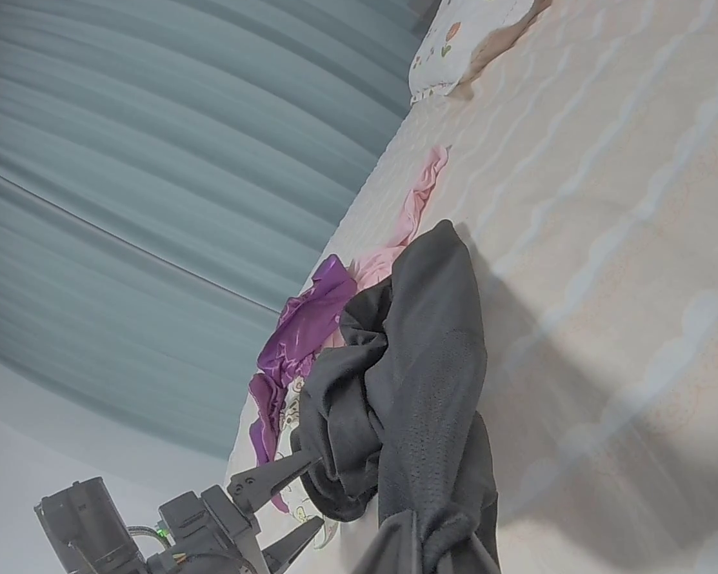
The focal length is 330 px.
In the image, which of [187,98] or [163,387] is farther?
[163,387]

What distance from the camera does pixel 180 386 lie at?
7.179 feet

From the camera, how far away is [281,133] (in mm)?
1493

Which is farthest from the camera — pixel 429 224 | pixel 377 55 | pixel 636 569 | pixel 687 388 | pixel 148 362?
pixel 148 362

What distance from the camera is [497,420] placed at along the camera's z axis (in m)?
0.183

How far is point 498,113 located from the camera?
404mm

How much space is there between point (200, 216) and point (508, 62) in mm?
1562

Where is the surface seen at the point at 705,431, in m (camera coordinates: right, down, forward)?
(0.130, 0.050, 0.077)

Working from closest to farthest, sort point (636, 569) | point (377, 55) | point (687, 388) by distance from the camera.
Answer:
point (636, 569)
point (687, 388)
point (377, 55)

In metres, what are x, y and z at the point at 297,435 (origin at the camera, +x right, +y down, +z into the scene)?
(-0.072, 0.162, 0.349)

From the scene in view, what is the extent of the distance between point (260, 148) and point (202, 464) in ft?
7.939

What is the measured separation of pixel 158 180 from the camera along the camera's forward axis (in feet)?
5.097

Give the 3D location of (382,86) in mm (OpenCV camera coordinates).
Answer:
(78, -896, 1412)

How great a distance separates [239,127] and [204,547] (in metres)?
1.628

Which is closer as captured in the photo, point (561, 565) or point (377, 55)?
point (561, 565)

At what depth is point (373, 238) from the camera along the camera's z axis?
679 millimetres

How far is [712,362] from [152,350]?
8.156ft

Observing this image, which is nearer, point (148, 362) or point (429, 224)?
point (429, 224)

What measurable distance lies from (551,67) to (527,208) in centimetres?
23.5

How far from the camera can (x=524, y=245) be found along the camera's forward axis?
239 millimetres

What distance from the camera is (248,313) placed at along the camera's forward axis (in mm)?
1922

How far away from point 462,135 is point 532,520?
1.686 ft

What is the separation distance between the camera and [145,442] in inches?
92.01
